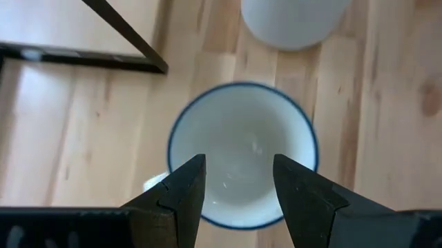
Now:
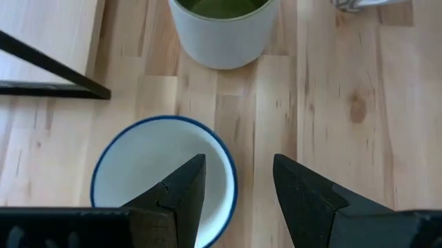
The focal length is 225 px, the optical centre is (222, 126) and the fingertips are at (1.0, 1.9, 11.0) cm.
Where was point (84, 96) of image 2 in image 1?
[142, 69]
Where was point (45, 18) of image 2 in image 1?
out of view
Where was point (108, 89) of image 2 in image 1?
[166, 63]
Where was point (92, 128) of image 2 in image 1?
[147, 103]
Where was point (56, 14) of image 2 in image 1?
out of view
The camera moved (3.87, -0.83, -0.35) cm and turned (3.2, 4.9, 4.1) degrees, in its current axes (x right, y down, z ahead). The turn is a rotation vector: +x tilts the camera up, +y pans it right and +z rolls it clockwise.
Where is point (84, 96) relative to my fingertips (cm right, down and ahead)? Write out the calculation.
Match in image 1: (142, 69)
Lens distortion: small
With the camera's turn undone = (142, 69) rotated by (-3.2, -4.9, -4.1) degrees = (117, 87)
Shift in x = 117 − 84 = 33 px
Pixels from centre = 117 − 222 = -105 px
Depth = (focal length × move right − pixels from centre × move ahead) / shift = (225 × 3.87 − (-105) × (-0.35)) / 33 = (870.75 − 36.75) / 33 = 834 / 33 = 25.3 cm
Right of the camera ≈ -15.7 cm
Down from the camera ≈ -3.4 cm
From the fingertips = (right, down, depth) − fingertips = (-15.7, -3.4, 25.3) − (1.0, 1.9, 11.0) = (-16.7, -5.3, 14.3) cm
Between the fingers? no
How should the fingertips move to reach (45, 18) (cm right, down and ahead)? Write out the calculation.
Match in image 1: out of view, so can't triangulate
Depth by eye ≈ 21.4 cm
Right of the camera ≈ -17.1 cm
Down from the camera ≈ -10.5 cm
From the fingertips = (right, down, depth) − fingertips = (-17.1, -10.5, 21.4) − (1.0, 1.9, 11.0) = (-18.1, -12.4, 10.4) cm
Between the fingers? no
